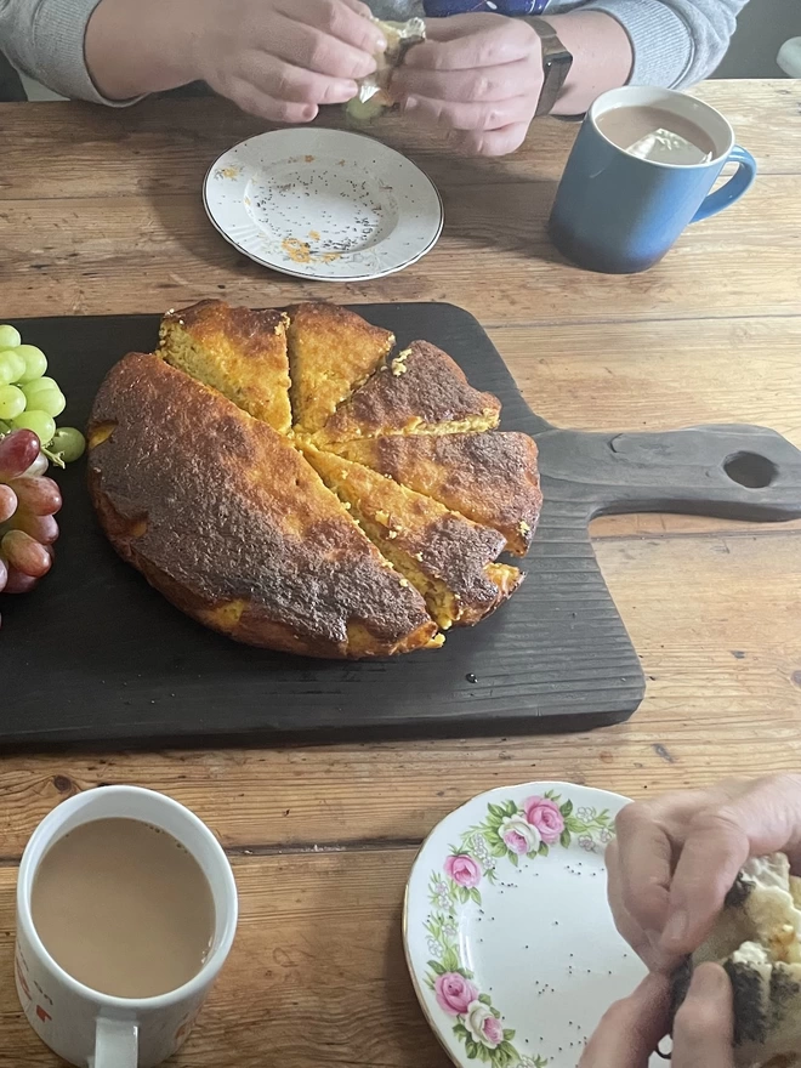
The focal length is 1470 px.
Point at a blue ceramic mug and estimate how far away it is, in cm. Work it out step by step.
Position in the image: (638, 189)
Opposite edges: (556, 245), (728, 126)
Apparent size = √((728 - 556)² + (245 - 126)²) = 209 px
Real size ≈ 12.5 cm
Distance from the camera = focal length · real size / apparent size = 1470 · 12.5 / 209 = 87.9 cm
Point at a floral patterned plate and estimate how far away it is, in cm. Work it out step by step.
Position in the image: (323, 204)
Opposite edges: (204, 187), (442, 221)
Apparent size = √((442 - 204)² + (221 - 187)²) = 240 px
Real size ≈ 14.7 cm
Distance from the camera = focal length · real size / apparent size = 1470 · 14.7 / 240 = 90.0 cm
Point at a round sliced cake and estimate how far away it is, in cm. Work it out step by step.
Position in the image: (311, 479)
Opposite edges: (92, 414), (526, 549)
Apparent size = √((526 - 92)² + (549 - 414)²) = 455 px
Real size ≈ 22.3 cm
Distance from the camera = focal length · real size / apparent size = 1470 · 22.3 / 455 = 72.0 cm
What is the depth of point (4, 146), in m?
0.89
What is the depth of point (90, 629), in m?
0.69
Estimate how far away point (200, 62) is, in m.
0.88
